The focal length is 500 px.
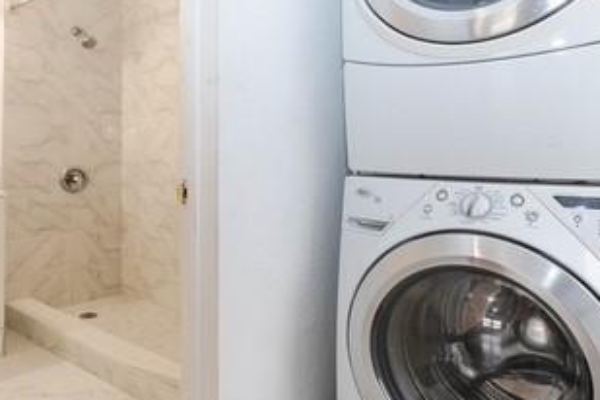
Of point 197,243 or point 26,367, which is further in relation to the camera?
point 26,367

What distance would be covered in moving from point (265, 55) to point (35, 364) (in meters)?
1.81

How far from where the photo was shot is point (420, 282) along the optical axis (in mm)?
1053

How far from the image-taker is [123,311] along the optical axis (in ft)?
9.06

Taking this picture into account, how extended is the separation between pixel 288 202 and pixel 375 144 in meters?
0.24

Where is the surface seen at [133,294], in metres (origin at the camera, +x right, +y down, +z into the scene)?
(-1.09, 0.61, 3.07)

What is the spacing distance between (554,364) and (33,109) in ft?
8.77

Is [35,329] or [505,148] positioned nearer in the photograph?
[505,148]

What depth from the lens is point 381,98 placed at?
113cm

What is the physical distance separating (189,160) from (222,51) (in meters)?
0.23

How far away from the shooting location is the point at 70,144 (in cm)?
285

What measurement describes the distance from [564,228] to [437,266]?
206 millimetres

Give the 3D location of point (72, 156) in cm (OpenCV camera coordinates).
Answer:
(-138, -26, 286)

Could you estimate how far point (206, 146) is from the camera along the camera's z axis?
3.34ft

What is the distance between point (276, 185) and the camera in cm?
118

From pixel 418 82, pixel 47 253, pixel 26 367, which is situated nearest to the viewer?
pixel 418 82

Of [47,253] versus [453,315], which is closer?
[453,315]

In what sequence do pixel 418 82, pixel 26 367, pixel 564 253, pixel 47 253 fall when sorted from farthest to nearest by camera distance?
1. pixel 47 253
2. pixel 26 367
3. pixel 418 82
4. pixel 564 253

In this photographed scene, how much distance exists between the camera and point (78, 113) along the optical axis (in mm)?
2882

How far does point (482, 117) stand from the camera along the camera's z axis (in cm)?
103

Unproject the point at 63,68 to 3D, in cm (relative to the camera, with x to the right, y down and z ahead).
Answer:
(-140, -77, 279)

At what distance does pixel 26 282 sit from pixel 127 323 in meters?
0.67

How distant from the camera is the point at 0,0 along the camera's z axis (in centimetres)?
249
